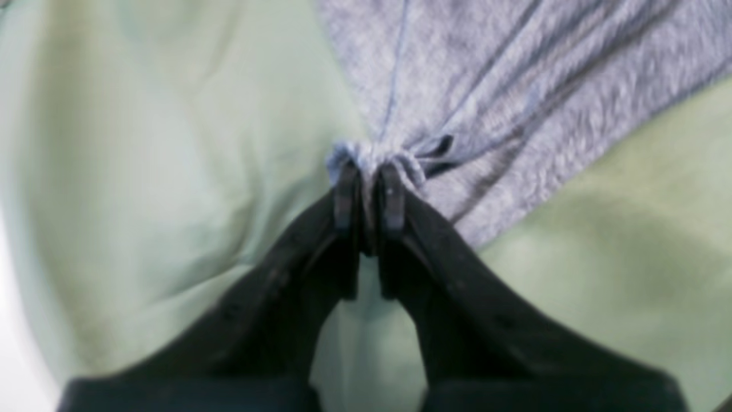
Query: Locate any fabric with one point. Don't guess: give not visible if it isn't shown.
Result: column 514, row 86
Query: Report the point-to-point distance between the green cloth @ column 143, row 171 and pixel column 353, row 310. (in cm) Digits only. Don't guess: give not visible if it isn't shown.
Result: 15.3
